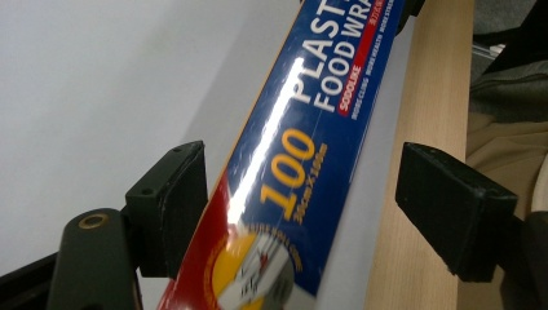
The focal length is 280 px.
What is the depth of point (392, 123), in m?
0.229
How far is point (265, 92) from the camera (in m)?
0.127
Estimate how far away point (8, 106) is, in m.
0.202
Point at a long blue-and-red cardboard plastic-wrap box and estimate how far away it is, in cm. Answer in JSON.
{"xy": [256, 260], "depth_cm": 10.6}
